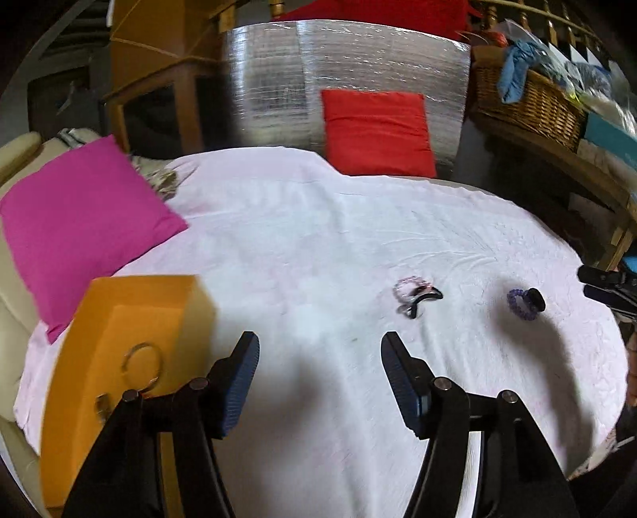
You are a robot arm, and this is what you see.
Of pixel (260, 87) and pixel (366, 296), which is a longer way from the camera?
Pixel (260, 87).
Find the depth of pixel (260, 320). Round it.
0.28 m.
In this picture, how far from the camera is pixel (442, 191)? Round it.
0.57 m.
Depth of pixel (221, 240) from the viewer? Round it.
0.40 m.
Which is further into the scene, pixel (351, 75) or pixel (173, 101)?
Pixel (351, 75).
Tell me the distance between pixel (221, 240) and pixel (260, 87). Round it.
0.78 m.
